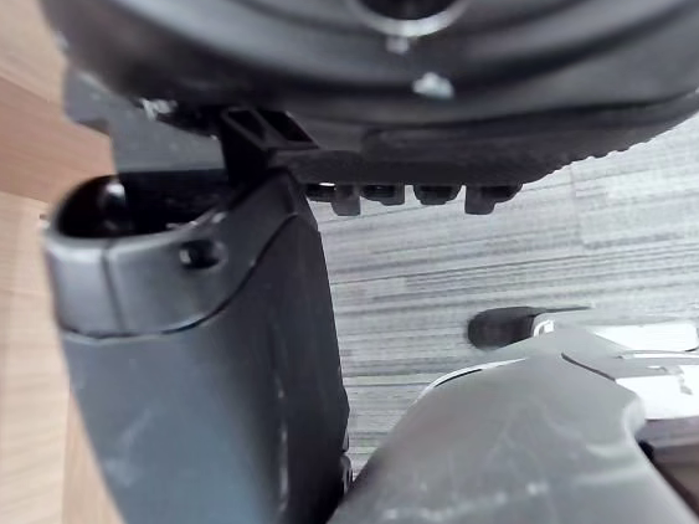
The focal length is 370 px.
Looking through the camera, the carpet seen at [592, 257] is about forty-nine centimetres away.
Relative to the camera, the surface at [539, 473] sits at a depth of six centimetres.
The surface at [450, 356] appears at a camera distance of fifty-four centimetres.
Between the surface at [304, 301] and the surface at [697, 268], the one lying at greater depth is the surface at [697, 268].
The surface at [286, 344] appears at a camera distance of six centimetres.
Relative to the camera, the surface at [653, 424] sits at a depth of seven centimetres.
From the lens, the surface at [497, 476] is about six centimetres away.
